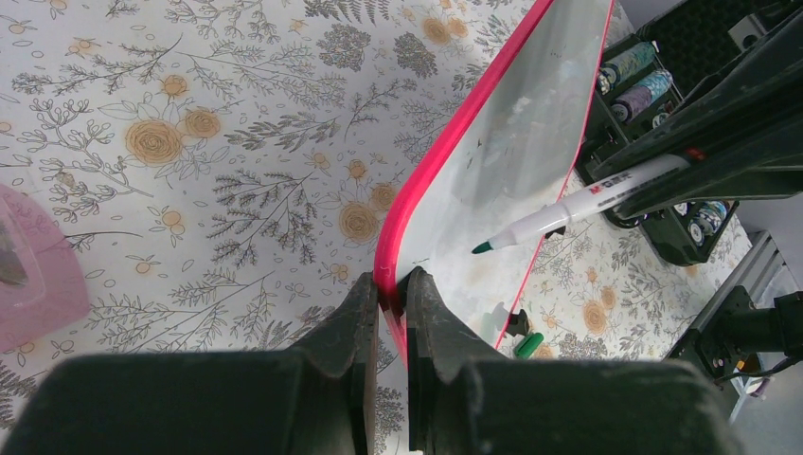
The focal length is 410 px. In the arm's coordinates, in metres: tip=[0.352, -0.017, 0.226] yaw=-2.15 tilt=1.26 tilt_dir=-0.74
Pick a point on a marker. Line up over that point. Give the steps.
Marker: pixel (603, 194)
Where the gripper would land: (283, 336)
Gap right in the picture ≈ 0.055 m
Gap up in the picture ≈ 0.027 m
Picture right, in the arm's axes = (cos(yaw), sin(yaw)) = (cos(-2.15), sin(-2.15)) = (-0.547, -0.837)
Picture up, in the arm's axes = (-sin(yaw), cos(yaw)) = (0.837, -0.547)
Move = gap right × picture right + gap up × picture up = 0.055 × (-0.547, -0.837) + 0.027 × (0.837, -0.547) = (-0.007, -0.061) m
New position = tip + move = (0.352, -0.017) + (-0.007, -0.061) = (0.345, -0.078) m
Length of the move = √((-0.007)² + (-0.061)²) = 0.061 m
Lined up to begin with (within 0.02 m)? 0.061 ≥ 0.02, so no
